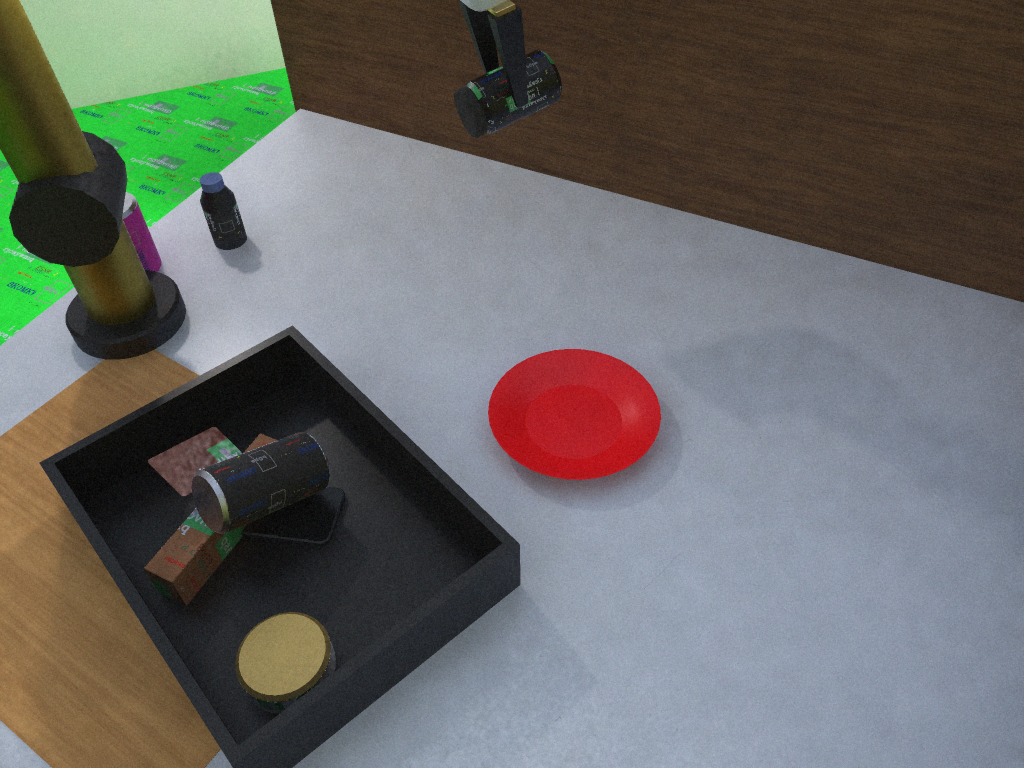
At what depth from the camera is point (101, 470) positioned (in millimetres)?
922

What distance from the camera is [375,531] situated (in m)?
0.897

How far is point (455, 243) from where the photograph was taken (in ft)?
4.022

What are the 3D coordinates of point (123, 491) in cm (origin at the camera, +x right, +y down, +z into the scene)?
(-42.4, 11.7, 93.9)

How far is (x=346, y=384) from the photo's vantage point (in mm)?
941

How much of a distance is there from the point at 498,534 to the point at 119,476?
0.441m

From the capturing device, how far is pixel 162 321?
1078mm

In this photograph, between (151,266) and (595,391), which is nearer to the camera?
(595,391)

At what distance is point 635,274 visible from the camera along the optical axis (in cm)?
117.2

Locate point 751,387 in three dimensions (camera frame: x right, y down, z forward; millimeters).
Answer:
(286, 4, 1028)

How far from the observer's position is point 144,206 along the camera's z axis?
2.425 meters

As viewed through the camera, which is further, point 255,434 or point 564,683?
point 255,434

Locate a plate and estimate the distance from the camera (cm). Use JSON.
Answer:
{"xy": [574, 414], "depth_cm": 100.0}

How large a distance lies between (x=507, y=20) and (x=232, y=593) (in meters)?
0.645

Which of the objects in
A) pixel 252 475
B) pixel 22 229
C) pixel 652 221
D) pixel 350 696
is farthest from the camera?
pixel 652 221

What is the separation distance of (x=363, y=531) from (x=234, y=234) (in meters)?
0.537

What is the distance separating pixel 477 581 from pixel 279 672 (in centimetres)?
19.1

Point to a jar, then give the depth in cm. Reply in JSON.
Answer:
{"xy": [497, 101], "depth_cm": 97.3}

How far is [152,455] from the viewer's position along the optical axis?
958mm
